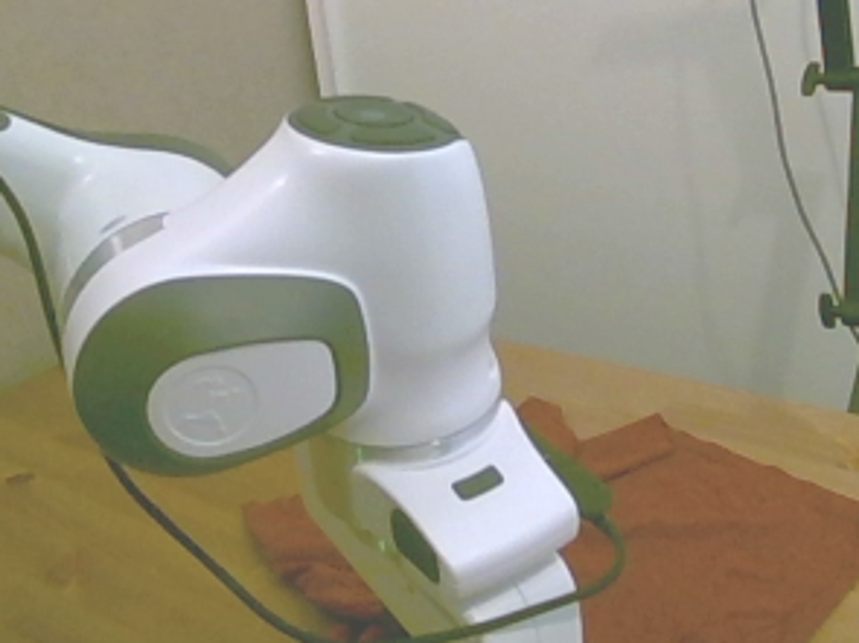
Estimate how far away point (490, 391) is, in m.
0.483
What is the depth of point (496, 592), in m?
0.450
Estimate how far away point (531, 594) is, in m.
0.452
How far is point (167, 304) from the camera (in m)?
0.404
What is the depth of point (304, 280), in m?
0.420
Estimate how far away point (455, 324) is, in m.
0.452
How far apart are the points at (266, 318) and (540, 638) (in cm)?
17.3
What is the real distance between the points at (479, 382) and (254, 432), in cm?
10.3
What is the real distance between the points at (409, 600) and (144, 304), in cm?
20.8
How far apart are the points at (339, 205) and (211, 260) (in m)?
0.051
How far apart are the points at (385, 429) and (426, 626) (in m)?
0.109
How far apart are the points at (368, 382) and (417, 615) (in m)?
0.138
